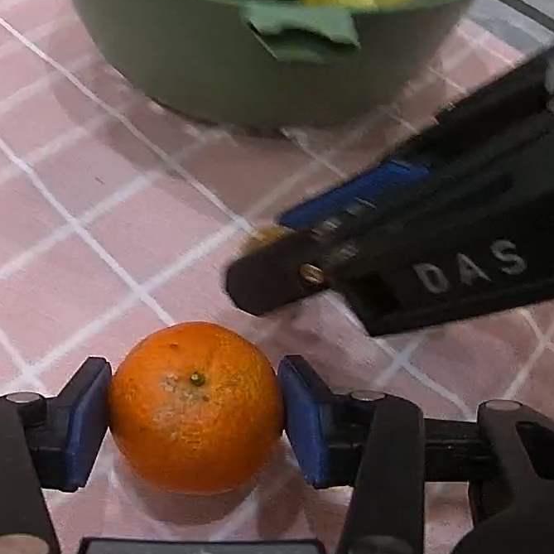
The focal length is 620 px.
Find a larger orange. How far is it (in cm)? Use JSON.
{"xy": [195, 397], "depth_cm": 13.2}
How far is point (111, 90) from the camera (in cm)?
27.2
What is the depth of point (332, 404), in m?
0.112
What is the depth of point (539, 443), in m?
0.085
